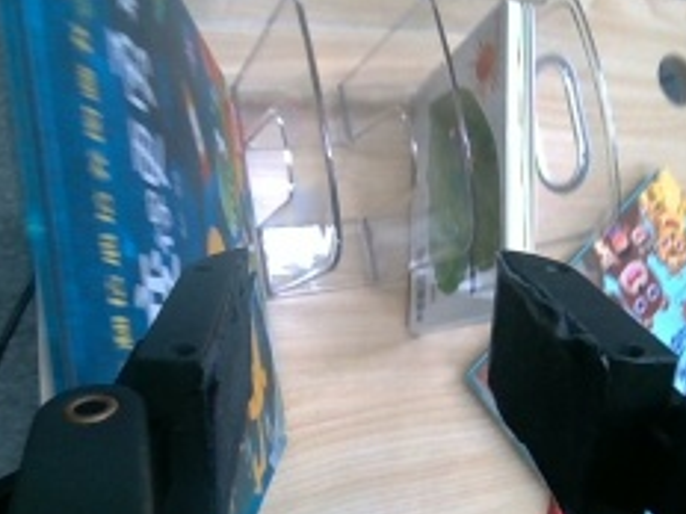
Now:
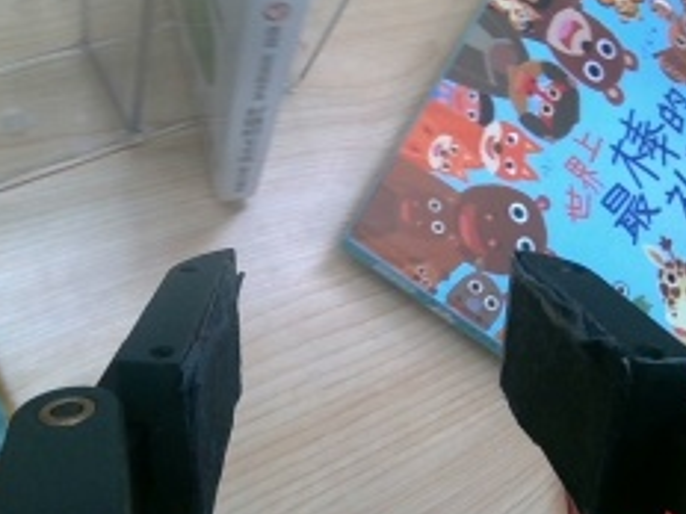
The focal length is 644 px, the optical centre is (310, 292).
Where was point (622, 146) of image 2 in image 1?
hidden
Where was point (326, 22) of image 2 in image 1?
hidden
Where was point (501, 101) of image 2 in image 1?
hidden
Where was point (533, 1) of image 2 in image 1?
[618, 252]
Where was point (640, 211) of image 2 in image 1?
hidden
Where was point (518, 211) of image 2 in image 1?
hidden
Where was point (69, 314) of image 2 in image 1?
[317, 374]
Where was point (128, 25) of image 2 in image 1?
[386, 209]
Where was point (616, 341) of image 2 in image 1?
on the gripper
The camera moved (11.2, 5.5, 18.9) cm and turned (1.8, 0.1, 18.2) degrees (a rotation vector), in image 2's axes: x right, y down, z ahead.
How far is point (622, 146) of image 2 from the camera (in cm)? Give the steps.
In image 1: hidden, so can't triangulate
Depth ~ 31.5 cm
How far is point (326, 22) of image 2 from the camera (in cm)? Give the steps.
In image 1: hidden, so can't triangulate
Depth ~ 30.5 cm
